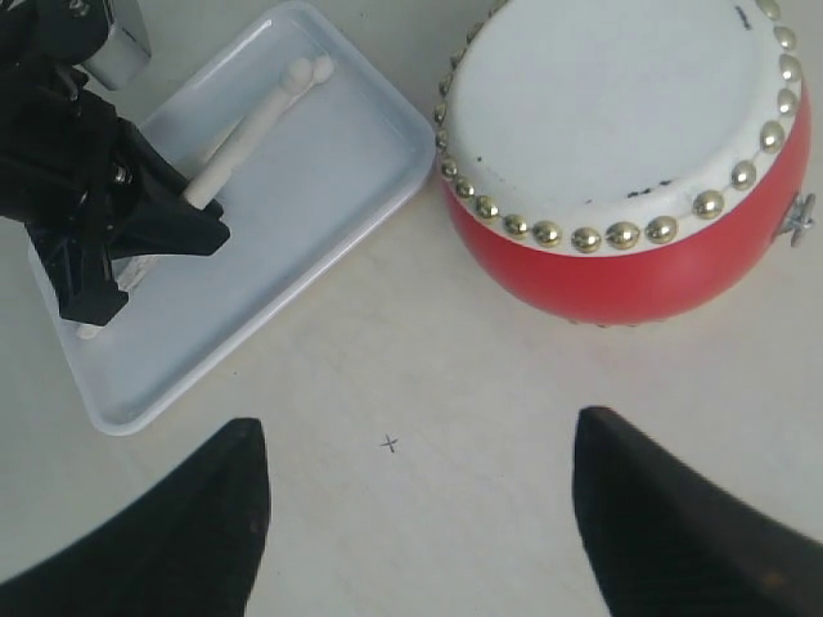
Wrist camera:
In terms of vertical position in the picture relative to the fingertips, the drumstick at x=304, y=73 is further up.
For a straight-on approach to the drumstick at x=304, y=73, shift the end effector 0.064 m to the left and 0.057 m up.
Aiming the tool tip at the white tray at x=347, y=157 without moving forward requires 0.035 m to the left and 0.012 m up.
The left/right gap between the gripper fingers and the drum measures 0.068 m to the right.
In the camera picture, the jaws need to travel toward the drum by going up.
